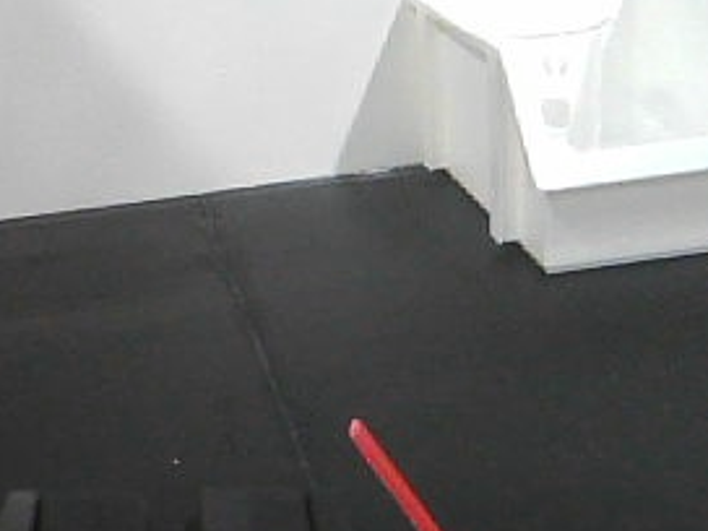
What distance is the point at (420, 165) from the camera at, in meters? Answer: Close to 0.851 m.
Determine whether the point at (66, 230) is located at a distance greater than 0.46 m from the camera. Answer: yes
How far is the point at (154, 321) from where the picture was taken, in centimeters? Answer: Close to 64.3 cm.
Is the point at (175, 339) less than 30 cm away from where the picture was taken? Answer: no
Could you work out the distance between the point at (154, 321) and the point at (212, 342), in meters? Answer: About 0.043 m apart.
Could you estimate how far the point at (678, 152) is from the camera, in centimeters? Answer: About 64.1 cm.
